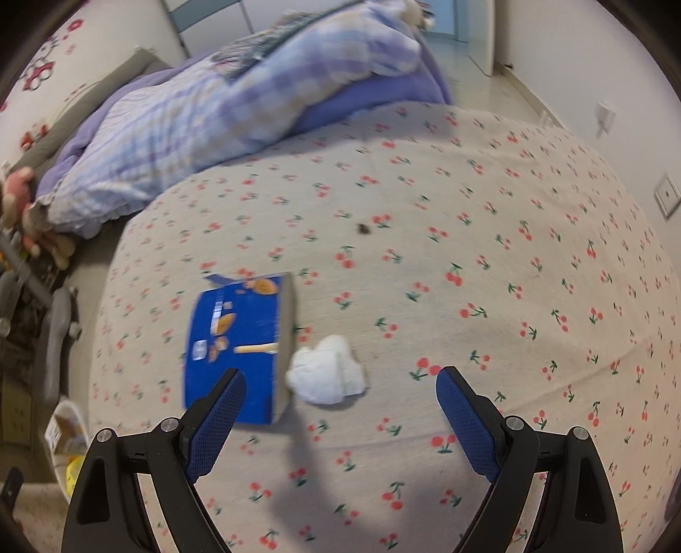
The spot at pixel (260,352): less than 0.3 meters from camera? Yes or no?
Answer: Yes
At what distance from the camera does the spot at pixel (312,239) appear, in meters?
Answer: Around 0.196 meters
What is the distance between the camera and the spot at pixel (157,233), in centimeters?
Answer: Around 25.0 centimeters
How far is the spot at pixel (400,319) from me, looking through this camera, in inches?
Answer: Around 6.2 inches
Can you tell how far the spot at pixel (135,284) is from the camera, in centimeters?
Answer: Around 22.3 centimeters
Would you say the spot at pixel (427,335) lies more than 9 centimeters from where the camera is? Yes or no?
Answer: Yes
